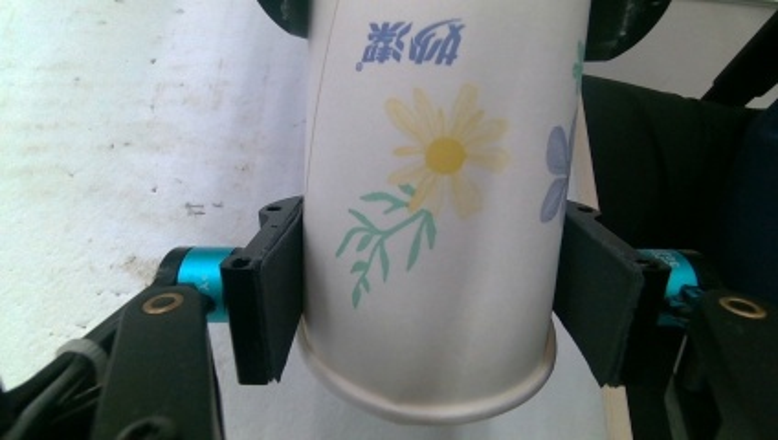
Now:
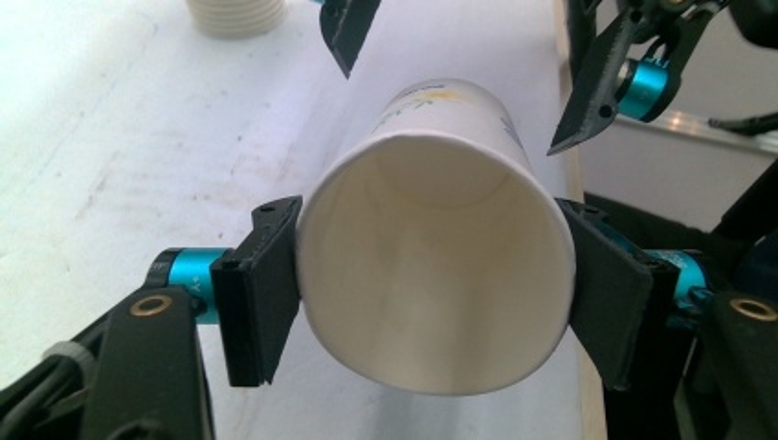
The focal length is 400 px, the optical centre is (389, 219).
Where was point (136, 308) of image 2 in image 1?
on the gripper
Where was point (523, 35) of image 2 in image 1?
out of view
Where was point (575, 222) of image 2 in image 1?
on the gripper
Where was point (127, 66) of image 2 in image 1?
out of view
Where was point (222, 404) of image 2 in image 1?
hidden
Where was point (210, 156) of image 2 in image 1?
[119, 90]
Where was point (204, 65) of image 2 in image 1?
out of view
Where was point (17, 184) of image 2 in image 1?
out of view
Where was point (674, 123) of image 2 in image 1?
out of view
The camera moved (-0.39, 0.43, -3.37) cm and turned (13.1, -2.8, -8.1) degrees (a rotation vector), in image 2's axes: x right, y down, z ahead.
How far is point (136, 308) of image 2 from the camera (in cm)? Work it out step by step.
In image 1: it moves with the camera, so can't triangulate
Depth by eye ≈ 6.7 cm
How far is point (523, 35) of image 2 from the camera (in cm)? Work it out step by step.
In image 1: out of view, so can't triangulate
Depth by eye ≈ 31.1 cm
